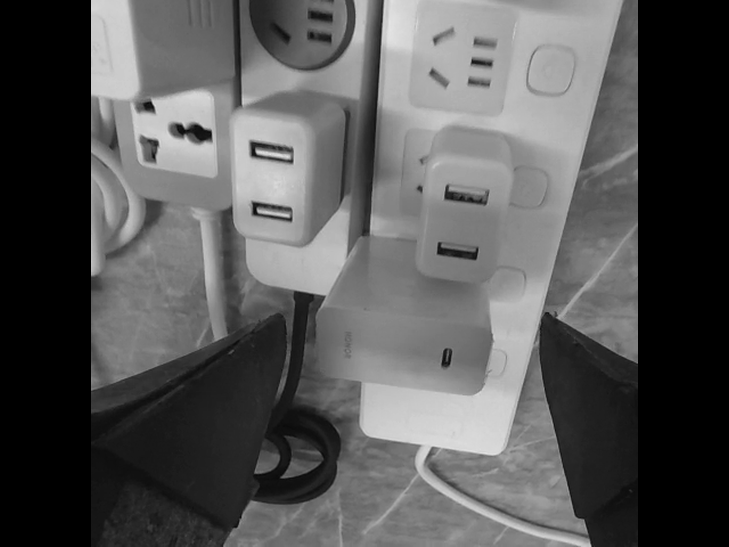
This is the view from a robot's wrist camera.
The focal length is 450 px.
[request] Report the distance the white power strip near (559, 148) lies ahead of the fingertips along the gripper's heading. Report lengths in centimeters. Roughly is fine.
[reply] Approx. 6 cm.
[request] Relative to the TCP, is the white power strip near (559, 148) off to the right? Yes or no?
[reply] Yes.
